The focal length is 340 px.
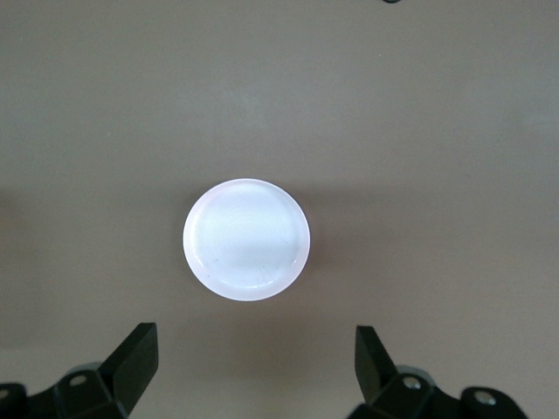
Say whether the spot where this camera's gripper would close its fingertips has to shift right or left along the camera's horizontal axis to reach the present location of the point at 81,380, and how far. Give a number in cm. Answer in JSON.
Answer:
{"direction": "left", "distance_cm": 5.2}

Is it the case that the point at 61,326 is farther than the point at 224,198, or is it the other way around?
the point at 61,326

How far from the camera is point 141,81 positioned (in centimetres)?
46.6

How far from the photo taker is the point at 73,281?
0.514 metres

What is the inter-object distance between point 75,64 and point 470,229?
622 mm

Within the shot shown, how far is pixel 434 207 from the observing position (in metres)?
0.512

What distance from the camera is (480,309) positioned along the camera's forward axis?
54.3 cm

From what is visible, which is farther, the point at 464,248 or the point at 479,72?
the point at 464,248

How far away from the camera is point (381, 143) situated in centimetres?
49.2

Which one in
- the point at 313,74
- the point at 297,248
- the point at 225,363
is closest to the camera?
the point at 313,74

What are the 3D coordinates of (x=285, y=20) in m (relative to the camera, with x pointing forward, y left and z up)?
(0.458, -0.005, 0.260)

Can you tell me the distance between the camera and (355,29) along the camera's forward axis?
0.463 metres

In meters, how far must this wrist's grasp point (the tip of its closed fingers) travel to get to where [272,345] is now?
0.410

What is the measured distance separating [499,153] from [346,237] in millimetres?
260

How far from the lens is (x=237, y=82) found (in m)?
0.470

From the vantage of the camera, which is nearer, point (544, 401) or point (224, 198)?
point (224, 198)

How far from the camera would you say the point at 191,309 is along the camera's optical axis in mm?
528

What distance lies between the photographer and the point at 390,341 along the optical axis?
54.7 cm

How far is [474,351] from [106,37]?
736mm

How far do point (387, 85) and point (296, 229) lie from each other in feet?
0.800

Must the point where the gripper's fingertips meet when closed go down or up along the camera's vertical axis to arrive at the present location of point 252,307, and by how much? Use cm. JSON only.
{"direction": "down", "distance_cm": 9.2}

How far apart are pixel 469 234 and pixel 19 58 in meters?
0.694

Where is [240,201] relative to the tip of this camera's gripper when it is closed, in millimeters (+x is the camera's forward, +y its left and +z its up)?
(332, 49, 74)

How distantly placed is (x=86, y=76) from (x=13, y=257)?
11.47 inches

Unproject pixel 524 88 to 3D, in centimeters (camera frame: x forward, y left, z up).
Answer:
(48.4, -35.1, 17.7)

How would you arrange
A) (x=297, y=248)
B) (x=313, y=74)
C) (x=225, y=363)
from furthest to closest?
(x=225, y=363), (x=297, y=248), (x=313, y=74)

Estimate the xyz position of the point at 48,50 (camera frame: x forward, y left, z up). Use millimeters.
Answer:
(455, 317, 219)
